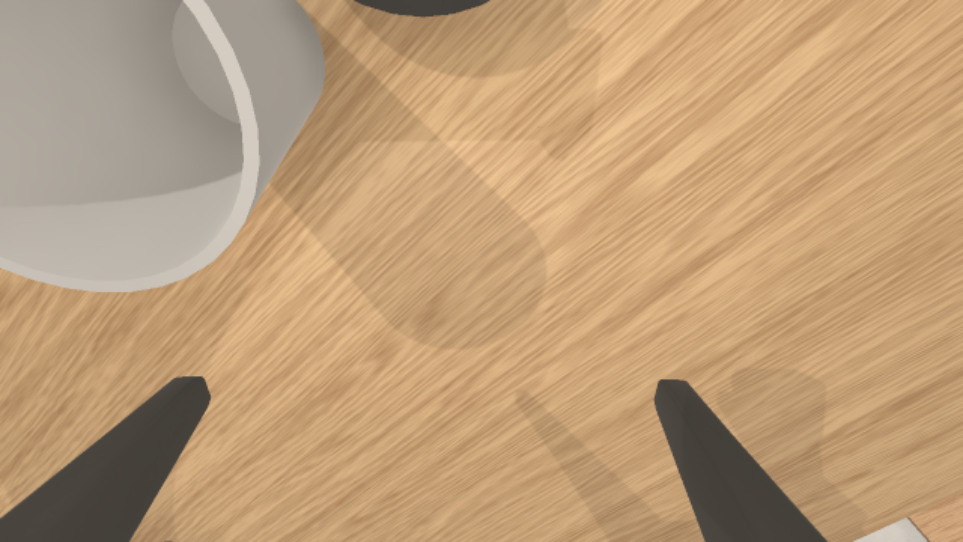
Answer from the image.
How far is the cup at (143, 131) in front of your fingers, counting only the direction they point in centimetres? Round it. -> 7 centimetres.
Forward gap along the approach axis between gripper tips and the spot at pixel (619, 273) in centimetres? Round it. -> 12 centimetres.
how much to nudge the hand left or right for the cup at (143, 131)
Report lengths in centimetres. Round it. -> Left: 10 centimetres.
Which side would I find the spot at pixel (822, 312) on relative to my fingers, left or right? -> Right.
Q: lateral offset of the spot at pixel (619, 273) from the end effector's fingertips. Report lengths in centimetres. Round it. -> Right: 8 centimetres.
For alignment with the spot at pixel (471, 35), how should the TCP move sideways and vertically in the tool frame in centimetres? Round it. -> Right: 1 centimetre and up: 7 centimetres.
